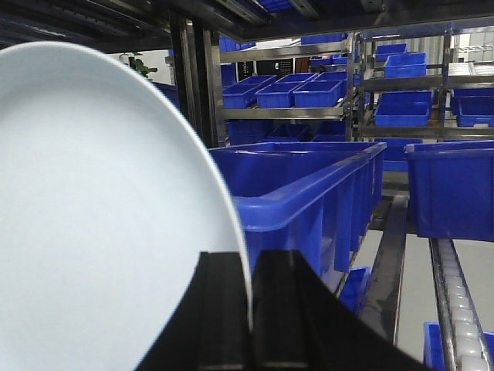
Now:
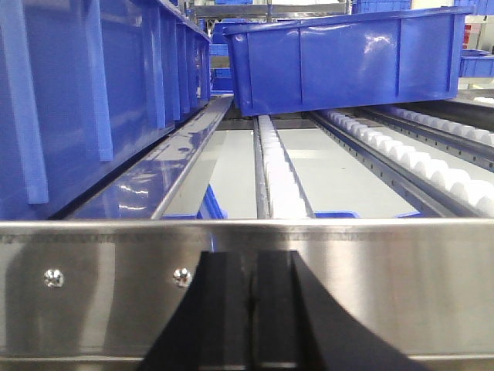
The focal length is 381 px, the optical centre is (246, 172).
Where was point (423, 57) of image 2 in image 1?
out of view
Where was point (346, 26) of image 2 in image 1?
out of view
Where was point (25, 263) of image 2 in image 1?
out of view
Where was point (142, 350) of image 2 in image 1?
out of view
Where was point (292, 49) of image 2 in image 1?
[482, 177]
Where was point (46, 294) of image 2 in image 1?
out of view
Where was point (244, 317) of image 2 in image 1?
on the gripper
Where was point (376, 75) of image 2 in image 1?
out of view
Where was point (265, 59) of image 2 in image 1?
[450, 184]
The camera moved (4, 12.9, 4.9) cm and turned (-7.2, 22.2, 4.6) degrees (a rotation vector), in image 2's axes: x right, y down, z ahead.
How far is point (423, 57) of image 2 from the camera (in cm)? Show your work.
Match in image 1: out of view, so can't triangulate
Depth ~ 72.1 cm
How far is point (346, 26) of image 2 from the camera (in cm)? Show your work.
Match in image 1: out of view, so can't triangulate
Depth ~ 71.2 cm
